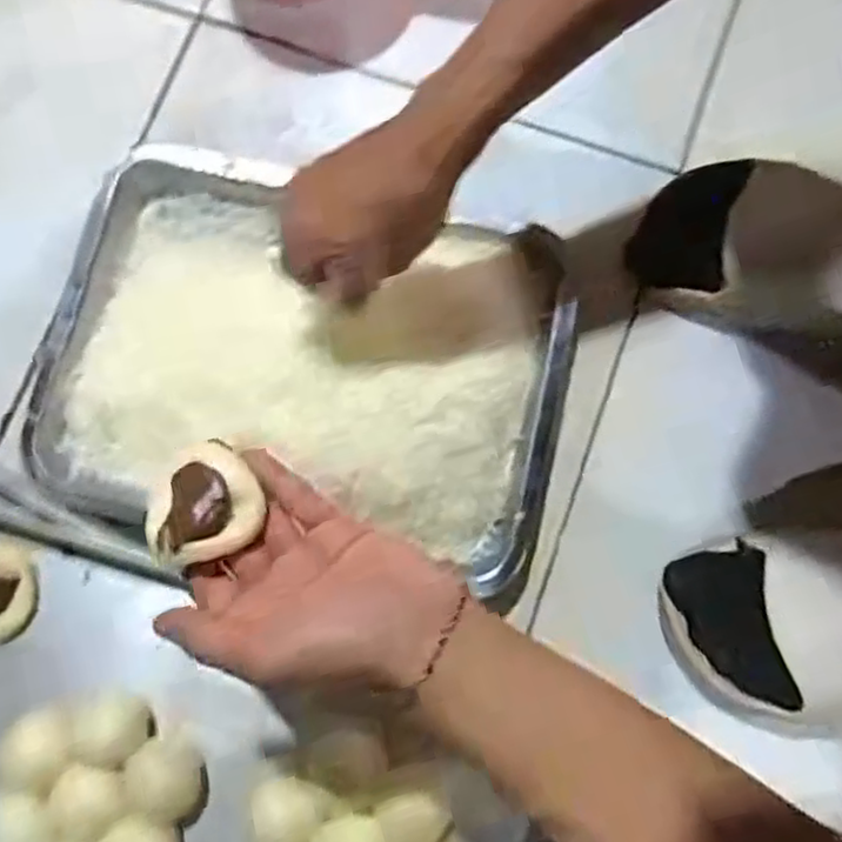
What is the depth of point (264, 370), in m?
0.518
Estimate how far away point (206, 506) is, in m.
0.367
